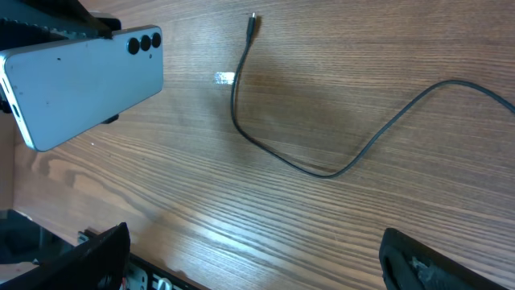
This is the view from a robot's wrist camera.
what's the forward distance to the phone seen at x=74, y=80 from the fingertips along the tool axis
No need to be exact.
5 in

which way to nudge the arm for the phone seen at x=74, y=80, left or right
left

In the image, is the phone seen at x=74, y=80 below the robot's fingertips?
no

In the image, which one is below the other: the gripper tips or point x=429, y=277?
point x=429, y=277

